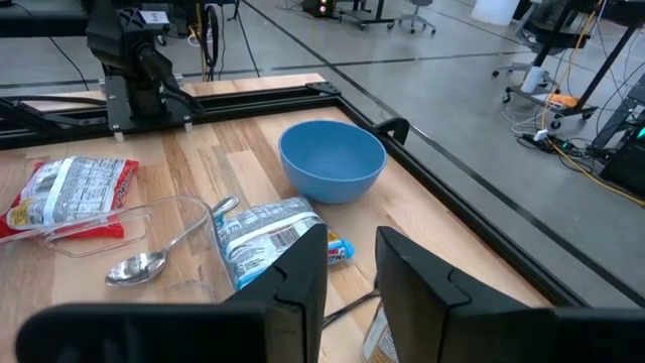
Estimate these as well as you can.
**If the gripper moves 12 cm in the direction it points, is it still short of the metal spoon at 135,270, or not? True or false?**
true

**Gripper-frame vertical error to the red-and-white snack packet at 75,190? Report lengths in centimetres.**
Go 8.5 cm down.

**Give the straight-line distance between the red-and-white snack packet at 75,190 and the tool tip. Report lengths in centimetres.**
Roughly 40.5 cm.

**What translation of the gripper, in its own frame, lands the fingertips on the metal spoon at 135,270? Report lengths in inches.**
It's 7.9 in to the left, 5.7 in down and 7.2 in forward in the gripper's frame.

